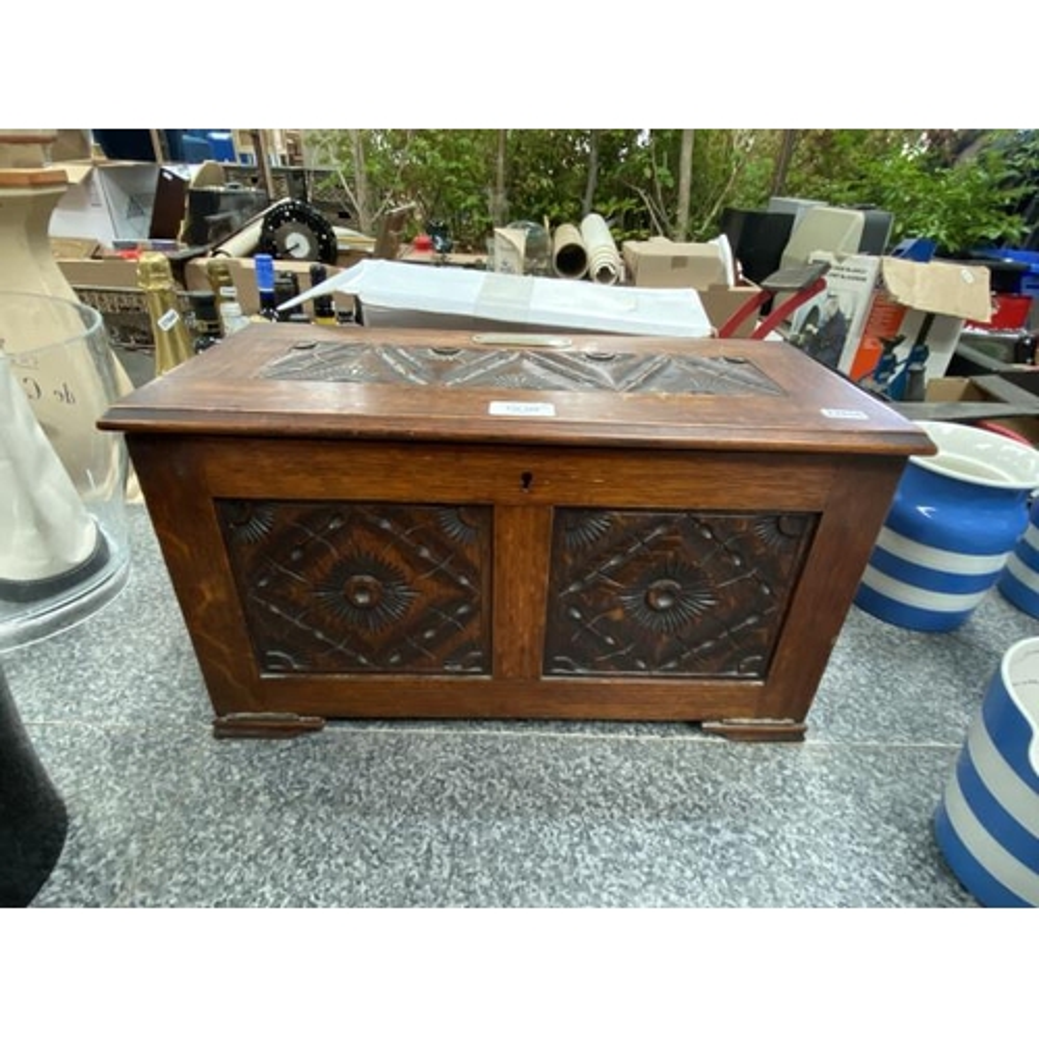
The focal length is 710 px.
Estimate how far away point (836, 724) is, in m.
0.574
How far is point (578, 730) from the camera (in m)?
0.563
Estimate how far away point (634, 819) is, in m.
0.502
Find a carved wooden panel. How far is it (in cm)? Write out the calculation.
Position in the image: (524, 370)
Edges: (271, 362), (778, 387)
Apparent size = √((778 - 271)² + (387 - 362)²) = 508 px
Physical size ≈ 38.0 cm
Distance from the camera = focal length × physical size / apparent size = 710 × 38.0 / 508 = 53.1 cm
